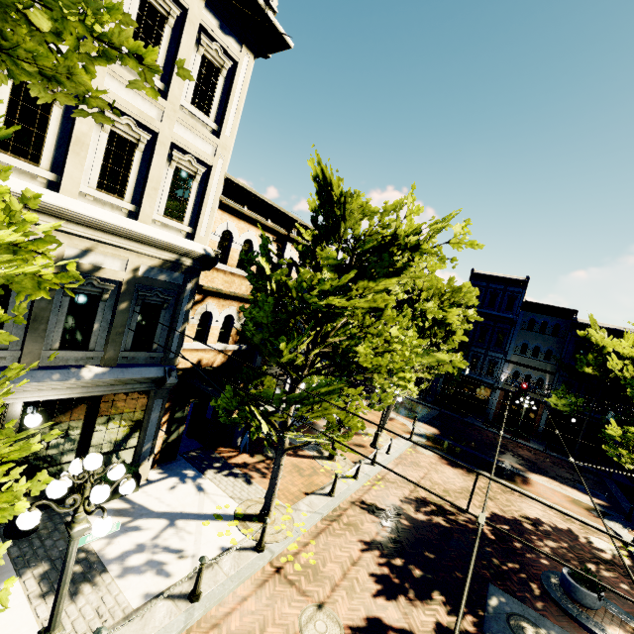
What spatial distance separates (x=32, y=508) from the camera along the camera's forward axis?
13.7 ft

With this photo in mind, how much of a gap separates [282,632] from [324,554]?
2.57 meters

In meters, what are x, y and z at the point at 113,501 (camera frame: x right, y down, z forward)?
(-5.59, 5.07, 8.70)

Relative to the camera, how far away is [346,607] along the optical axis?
7598 mm

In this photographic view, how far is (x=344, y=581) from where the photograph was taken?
327 inches

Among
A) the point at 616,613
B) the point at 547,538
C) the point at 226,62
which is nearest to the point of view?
the point at 226,62

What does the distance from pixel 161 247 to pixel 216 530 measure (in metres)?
7.81

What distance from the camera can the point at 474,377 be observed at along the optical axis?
106 feet

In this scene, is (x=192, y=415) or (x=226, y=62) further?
(x=192, y=415)

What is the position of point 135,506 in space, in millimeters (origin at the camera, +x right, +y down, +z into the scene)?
(-5009, 5227, 8734)

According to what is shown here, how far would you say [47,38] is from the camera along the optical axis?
7.53 ft

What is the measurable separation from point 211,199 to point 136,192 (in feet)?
6.79

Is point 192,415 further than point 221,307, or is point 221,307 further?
point 192,415

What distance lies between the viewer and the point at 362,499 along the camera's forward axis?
1221 cm

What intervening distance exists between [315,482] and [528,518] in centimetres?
1008

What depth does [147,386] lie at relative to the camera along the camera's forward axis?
9.08 metres

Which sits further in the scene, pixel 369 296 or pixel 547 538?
pixel 547 538

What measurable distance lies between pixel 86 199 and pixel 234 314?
567 centimetres

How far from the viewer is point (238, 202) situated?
34.9 feet

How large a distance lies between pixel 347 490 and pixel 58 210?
12.4 m

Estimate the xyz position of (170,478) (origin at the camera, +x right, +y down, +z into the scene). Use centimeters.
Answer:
(-472, 524, 1025)

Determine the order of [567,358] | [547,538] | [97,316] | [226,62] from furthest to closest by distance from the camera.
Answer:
1. [567,358]
2. [547,538]
3. [226,62]
4. [97,316]

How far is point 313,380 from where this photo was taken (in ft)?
43.8
